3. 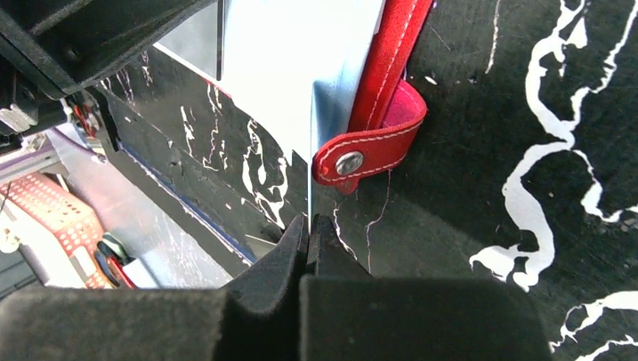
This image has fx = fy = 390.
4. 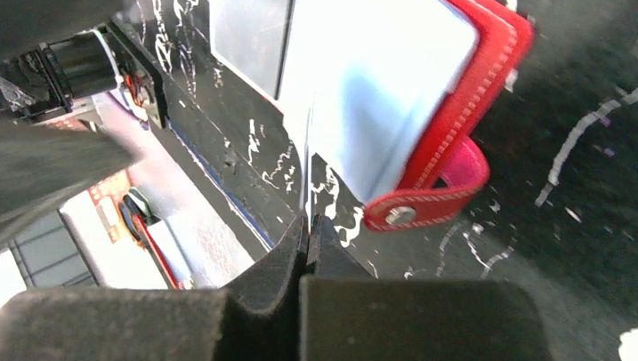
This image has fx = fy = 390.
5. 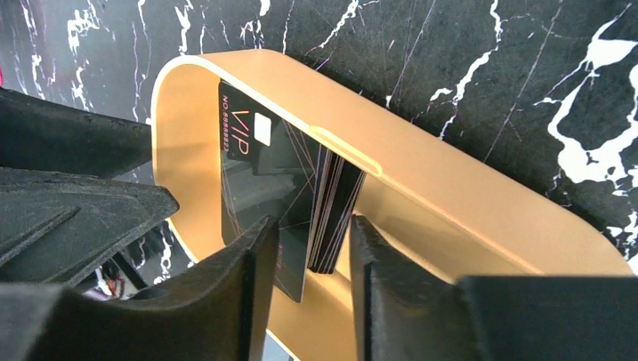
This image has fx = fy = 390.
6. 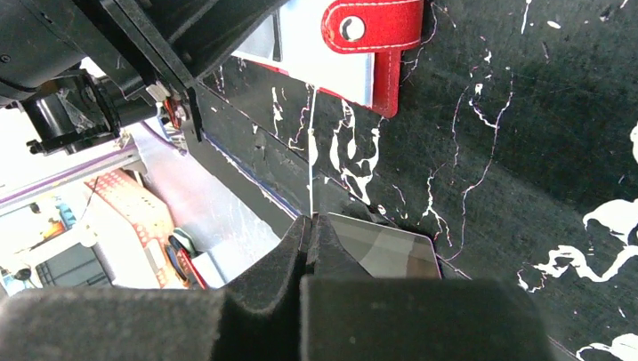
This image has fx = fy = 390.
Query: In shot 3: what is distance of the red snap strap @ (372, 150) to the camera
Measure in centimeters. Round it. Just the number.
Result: 12
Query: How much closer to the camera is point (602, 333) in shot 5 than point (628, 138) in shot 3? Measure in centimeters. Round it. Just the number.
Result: 6
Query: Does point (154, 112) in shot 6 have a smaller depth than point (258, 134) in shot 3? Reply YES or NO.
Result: NO
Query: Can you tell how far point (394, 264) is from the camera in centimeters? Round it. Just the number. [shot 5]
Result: 9
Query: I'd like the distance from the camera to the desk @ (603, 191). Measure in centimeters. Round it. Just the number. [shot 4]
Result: 11
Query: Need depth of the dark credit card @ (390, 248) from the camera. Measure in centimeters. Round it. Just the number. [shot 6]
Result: 24
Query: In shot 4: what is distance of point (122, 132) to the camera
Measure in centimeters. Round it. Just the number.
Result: 62
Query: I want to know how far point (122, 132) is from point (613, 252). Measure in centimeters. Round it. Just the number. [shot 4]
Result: 66
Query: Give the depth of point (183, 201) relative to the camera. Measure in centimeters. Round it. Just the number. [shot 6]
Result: 67
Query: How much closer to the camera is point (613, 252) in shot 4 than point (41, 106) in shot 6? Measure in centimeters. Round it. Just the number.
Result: 27
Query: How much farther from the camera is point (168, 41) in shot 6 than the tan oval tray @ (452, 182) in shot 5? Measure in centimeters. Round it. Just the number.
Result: 6
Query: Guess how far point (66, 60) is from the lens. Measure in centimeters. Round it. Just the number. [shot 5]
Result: 32
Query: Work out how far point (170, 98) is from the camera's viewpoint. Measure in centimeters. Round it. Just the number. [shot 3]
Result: 27
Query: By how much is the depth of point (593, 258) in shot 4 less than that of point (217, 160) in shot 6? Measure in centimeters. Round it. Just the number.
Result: 32
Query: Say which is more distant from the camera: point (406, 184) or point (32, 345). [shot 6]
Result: point (406, 184)
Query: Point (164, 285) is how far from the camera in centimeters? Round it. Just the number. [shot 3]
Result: 63
